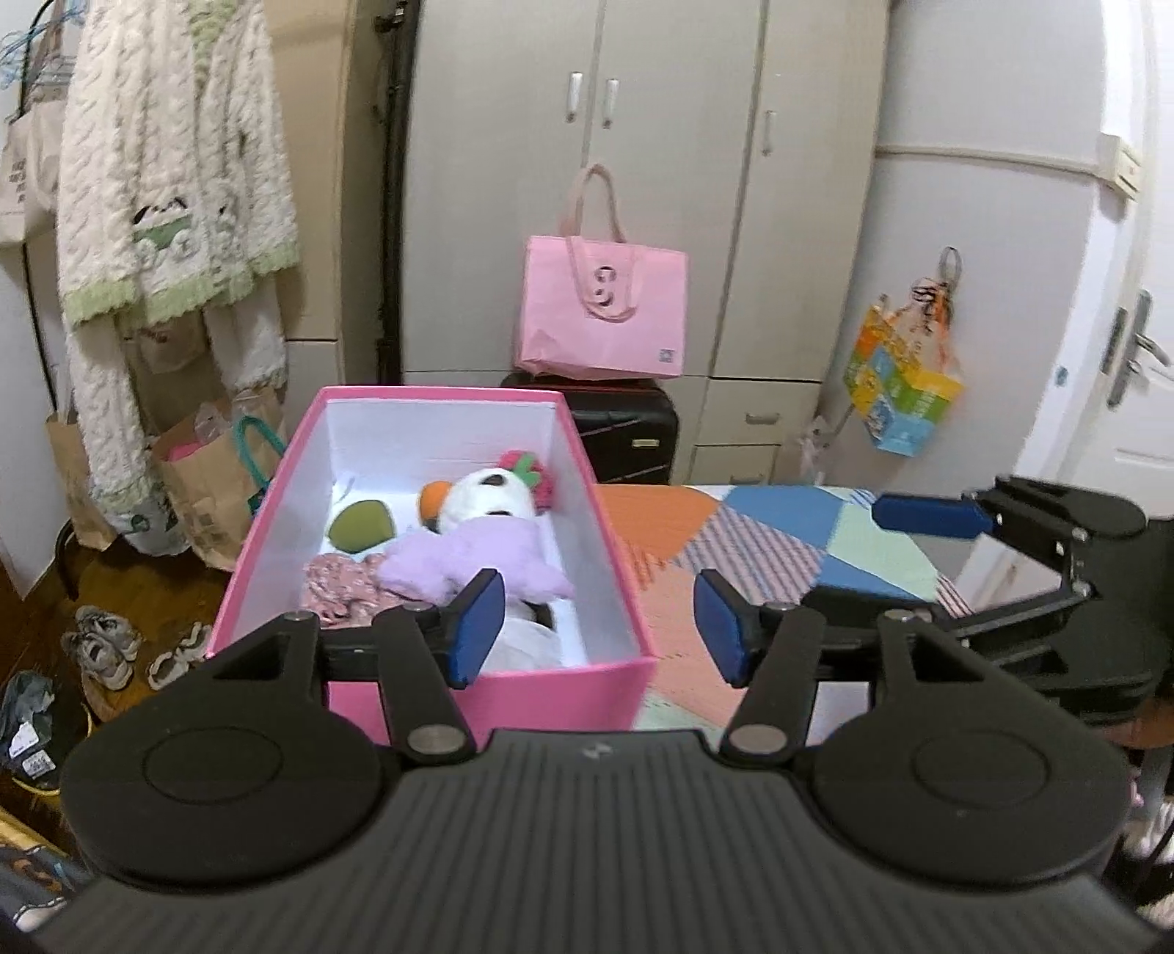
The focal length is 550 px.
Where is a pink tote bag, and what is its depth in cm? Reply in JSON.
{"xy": [601, 306], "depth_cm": 102.1}
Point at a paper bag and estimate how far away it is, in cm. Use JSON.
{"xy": [210, 485], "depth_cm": 88.0}
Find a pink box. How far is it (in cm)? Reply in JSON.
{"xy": [360, 442], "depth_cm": 44.8}
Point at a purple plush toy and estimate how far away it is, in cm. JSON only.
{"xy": [425, 564], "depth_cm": 30.4}
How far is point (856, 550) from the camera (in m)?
0.503
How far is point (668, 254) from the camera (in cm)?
103.3
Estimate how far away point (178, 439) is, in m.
0.931
